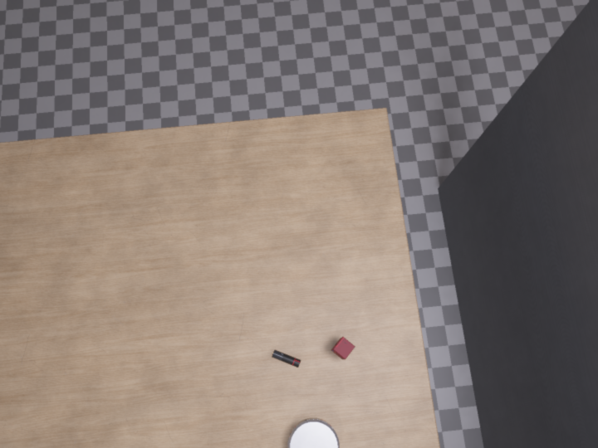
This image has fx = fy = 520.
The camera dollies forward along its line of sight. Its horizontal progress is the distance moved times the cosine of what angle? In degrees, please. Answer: Approx. 75°
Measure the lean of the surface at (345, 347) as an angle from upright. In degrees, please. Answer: Approx. 90°
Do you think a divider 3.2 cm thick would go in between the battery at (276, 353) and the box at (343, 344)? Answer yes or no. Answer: Yes
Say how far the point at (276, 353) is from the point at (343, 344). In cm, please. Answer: Approx. 12.3 cm
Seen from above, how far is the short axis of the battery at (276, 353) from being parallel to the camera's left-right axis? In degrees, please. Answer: Approx. 69°
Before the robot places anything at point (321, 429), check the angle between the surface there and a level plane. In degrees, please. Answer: Approx. 1°
